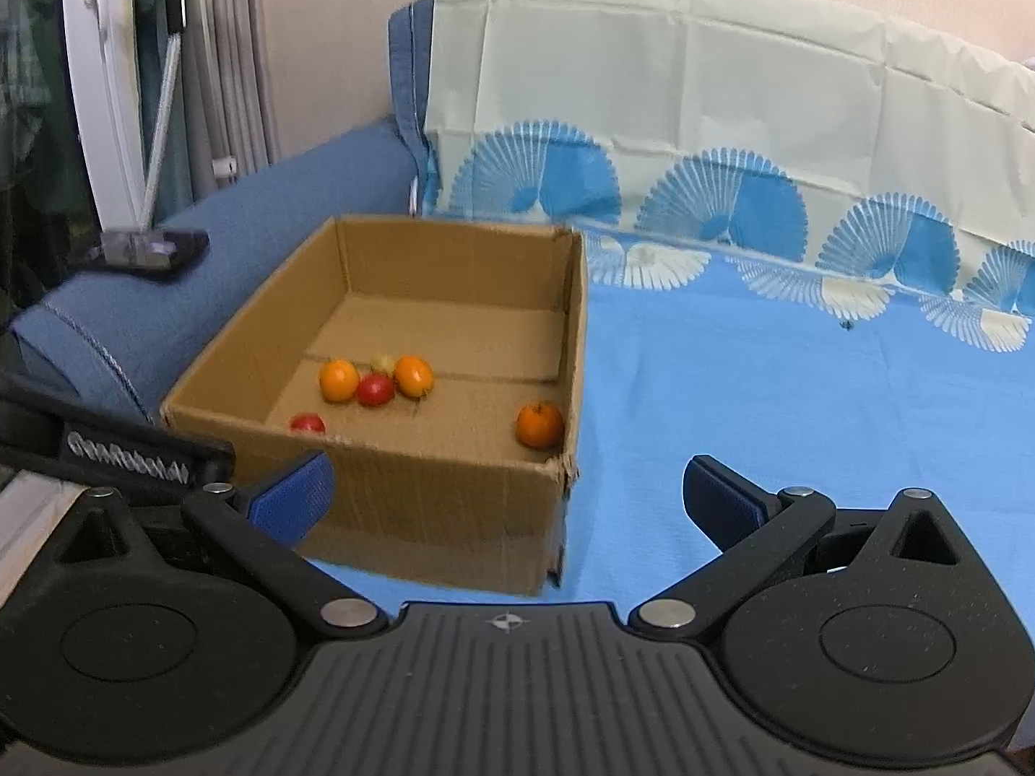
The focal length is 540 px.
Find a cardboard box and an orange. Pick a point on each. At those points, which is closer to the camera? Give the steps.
Cardboard box: at (440, 495), depth ≈ 31.1 cm
Orange: at (540, 424), depth ≈ 42.5 cm
Comparison: 31.1 < 42.5
Closer to the camera: cardboard box
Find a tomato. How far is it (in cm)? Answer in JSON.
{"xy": [375, 391], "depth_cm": 47.4}
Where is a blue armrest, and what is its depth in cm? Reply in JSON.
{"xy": [123, 338], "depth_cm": 36.2}
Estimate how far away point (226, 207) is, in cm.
54.8
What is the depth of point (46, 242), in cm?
140.7
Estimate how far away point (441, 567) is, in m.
0.349
